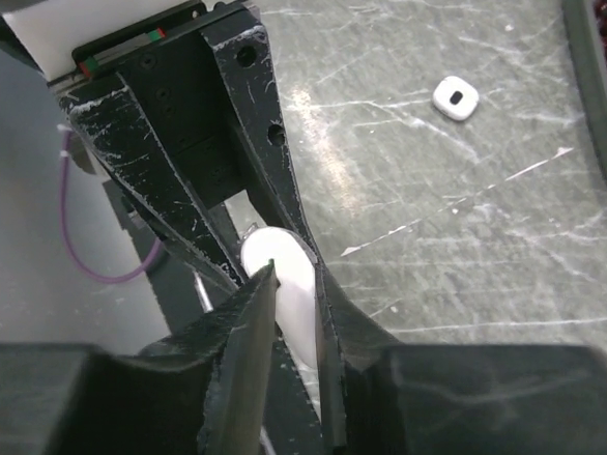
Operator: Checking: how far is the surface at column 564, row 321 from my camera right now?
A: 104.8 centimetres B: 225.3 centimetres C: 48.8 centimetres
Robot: C: 48.8 centimetres
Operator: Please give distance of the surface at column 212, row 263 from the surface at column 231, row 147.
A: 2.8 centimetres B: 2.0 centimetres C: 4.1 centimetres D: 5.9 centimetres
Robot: D: 5.9 centimetres
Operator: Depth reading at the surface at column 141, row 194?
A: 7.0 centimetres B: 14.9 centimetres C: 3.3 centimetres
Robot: B: 14.9 centimetres
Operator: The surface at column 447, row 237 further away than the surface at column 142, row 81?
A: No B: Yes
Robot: B: Yes
